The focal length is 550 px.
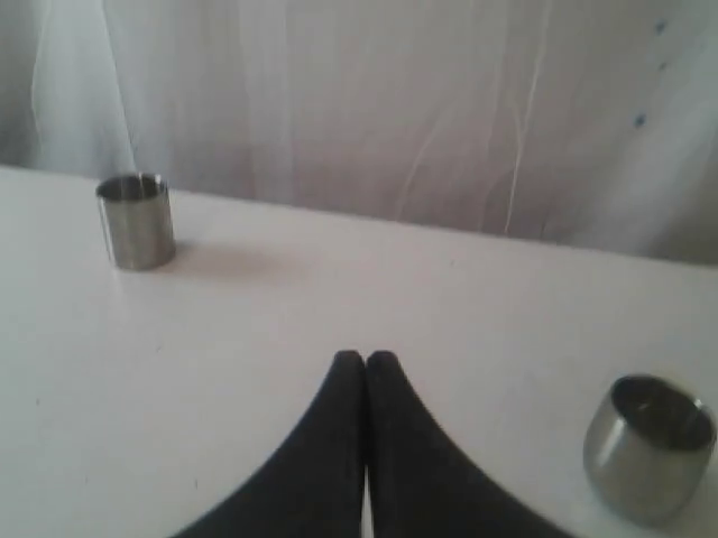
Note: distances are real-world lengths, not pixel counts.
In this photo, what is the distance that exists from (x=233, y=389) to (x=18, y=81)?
0.693 metres

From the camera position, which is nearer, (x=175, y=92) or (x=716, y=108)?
(x=716, y=108)

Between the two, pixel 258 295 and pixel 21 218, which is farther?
pixel 21 218

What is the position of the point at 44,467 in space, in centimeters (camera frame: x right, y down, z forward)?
(-21.9, 15.7, 39.1)

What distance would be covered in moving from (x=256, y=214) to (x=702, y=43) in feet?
1.934

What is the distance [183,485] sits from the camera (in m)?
0.386

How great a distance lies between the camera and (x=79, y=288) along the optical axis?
58.2 cm

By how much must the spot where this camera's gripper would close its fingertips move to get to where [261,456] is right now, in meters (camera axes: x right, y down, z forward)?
(-0.072, 0.126, 0.292)

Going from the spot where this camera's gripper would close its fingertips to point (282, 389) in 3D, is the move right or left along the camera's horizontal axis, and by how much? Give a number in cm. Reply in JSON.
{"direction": "left", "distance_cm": 6.6}

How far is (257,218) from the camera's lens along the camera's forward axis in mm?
757

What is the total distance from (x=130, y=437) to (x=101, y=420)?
3.1cm

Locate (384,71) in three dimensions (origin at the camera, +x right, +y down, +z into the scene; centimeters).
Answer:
(3.6, -23.1, 74.0)

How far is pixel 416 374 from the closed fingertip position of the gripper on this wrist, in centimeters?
39.6

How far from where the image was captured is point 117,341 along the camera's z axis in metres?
0.514

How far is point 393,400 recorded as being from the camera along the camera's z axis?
93 mm

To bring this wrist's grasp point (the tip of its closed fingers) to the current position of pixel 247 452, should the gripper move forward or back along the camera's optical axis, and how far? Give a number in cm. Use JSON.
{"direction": "forward", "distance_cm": 29.5}

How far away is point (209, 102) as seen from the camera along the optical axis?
81.4 cm

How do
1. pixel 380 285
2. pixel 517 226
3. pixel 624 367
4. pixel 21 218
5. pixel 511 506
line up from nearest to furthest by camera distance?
pixel 511 506
pixel 624 367
pixel 380 285
pixel 21 218
pixel 517 226

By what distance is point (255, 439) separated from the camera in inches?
16.72

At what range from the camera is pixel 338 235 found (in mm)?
729

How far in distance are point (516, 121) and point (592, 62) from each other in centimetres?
11.2

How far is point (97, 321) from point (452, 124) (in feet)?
1.640

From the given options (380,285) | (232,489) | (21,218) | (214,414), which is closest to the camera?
(232,489)

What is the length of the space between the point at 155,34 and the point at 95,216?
27.2 cm

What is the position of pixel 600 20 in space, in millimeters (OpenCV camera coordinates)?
(290, -266, 664)

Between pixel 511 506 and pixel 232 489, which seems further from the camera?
pixel 232 489

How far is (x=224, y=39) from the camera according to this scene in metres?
0.765
